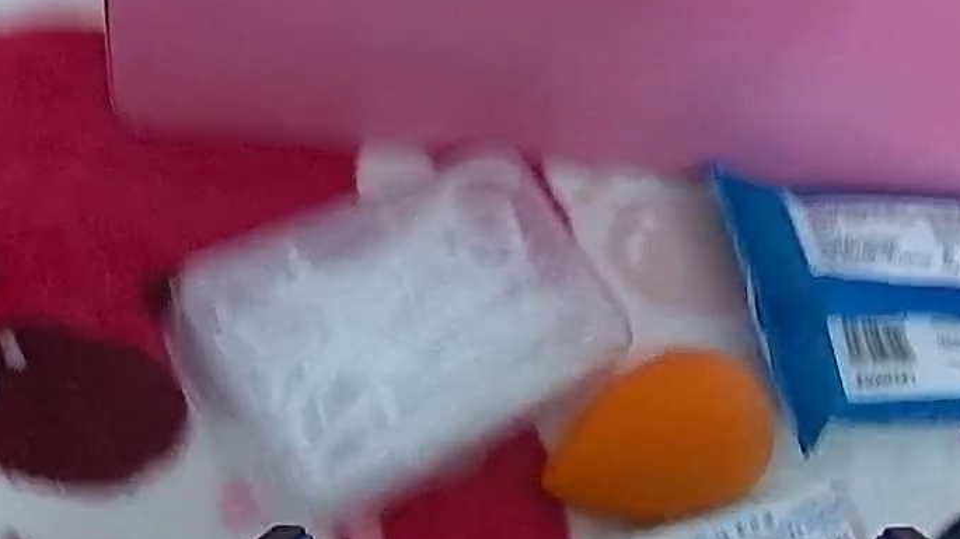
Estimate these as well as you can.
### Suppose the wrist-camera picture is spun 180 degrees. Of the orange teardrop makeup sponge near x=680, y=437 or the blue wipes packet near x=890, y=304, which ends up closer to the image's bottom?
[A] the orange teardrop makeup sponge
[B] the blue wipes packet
B

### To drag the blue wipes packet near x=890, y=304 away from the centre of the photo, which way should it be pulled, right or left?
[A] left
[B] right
B

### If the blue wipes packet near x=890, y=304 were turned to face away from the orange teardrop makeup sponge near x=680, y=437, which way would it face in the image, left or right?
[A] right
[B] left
A

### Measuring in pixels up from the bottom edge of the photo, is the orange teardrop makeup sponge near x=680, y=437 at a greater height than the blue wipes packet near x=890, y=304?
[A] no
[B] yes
A

